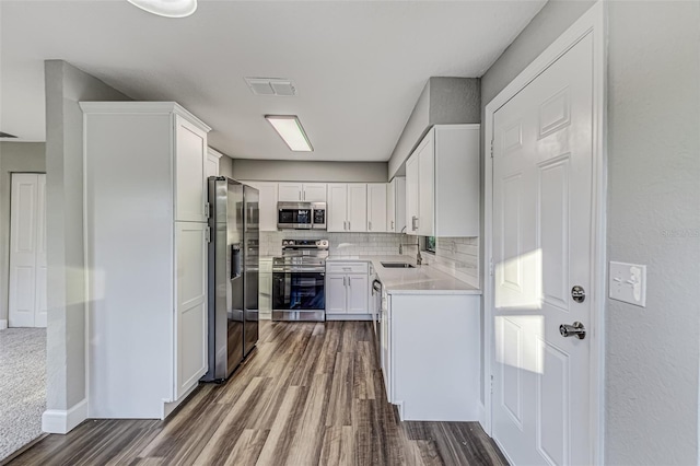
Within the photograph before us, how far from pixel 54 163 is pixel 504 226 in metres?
2.87

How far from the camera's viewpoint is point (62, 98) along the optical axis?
2.07 metres

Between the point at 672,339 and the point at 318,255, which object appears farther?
the point at 318,255

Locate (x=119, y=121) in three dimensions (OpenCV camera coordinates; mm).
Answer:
(-1577, -760, 2182)

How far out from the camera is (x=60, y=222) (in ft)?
6.80

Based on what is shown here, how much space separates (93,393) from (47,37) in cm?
227

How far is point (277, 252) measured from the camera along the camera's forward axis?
5.16m

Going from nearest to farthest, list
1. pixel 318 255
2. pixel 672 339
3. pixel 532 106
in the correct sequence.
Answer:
pixel 672 339 → pixel 532 106 → pixel 318 255

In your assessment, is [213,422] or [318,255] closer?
[213,422]

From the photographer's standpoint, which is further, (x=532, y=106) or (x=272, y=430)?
(x=272, y=430)

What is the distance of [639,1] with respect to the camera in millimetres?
1008

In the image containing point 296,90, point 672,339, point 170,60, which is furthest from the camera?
point 296,90

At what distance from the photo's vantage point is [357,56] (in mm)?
1975

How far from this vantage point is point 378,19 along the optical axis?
5.32ft

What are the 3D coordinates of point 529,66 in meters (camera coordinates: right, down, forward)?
(0.91, -0.84, 1.61)

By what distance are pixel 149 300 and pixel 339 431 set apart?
1571mm

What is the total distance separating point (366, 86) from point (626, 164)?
1774 mm

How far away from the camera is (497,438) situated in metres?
1.96

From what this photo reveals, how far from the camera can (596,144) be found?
3.82ft

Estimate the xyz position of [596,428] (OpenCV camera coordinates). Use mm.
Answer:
(901, 713, 1164)

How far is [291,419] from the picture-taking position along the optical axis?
224 centimetres

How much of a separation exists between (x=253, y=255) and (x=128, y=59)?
6.58 feet

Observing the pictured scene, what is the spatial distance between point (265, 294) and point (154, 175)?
2.96 metres
